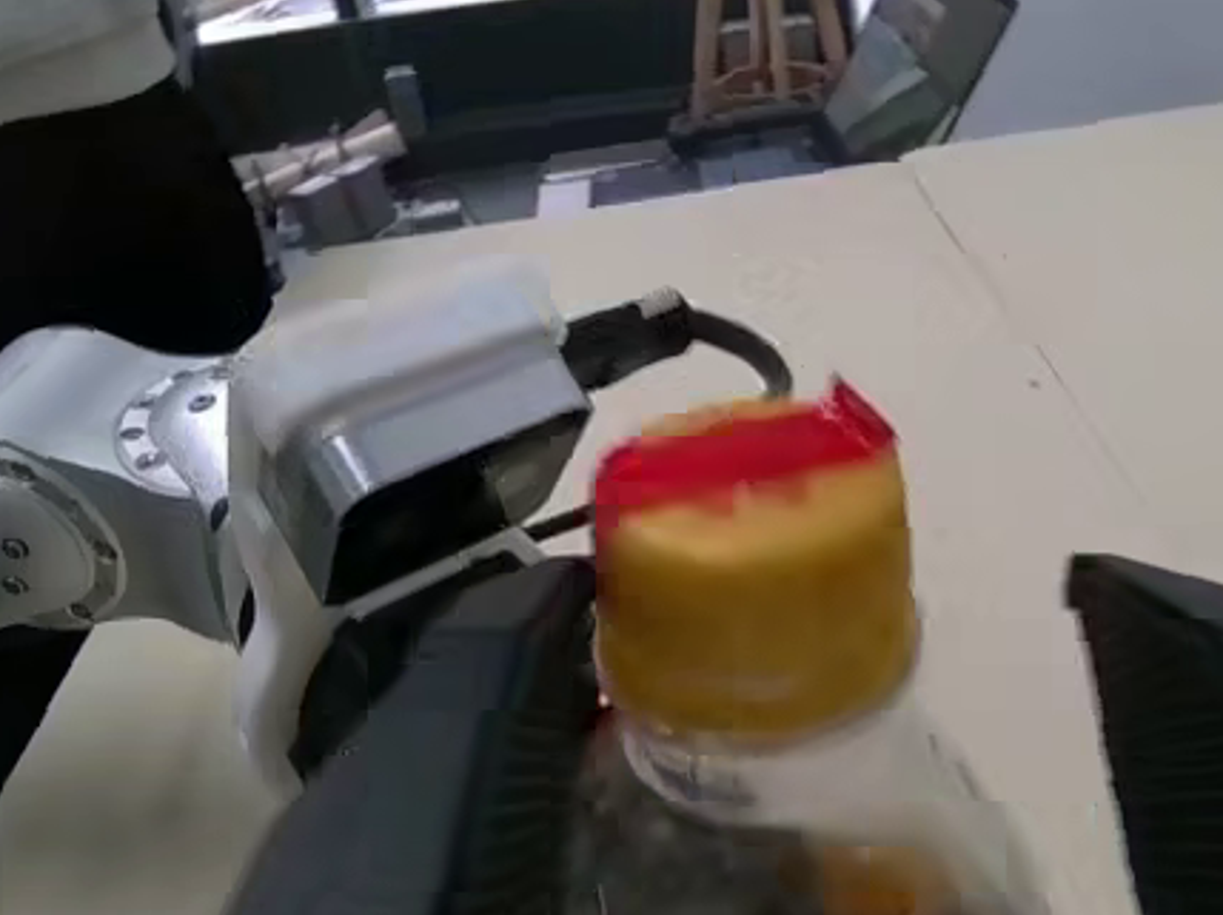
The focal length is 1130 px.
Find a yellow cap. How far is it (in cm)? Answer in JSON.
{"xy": [754, 594], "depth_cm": 9.2}
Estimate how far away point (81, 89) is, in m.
0.636
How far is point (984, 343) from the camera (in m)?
0.512
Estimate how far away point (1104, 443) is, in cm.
43.6
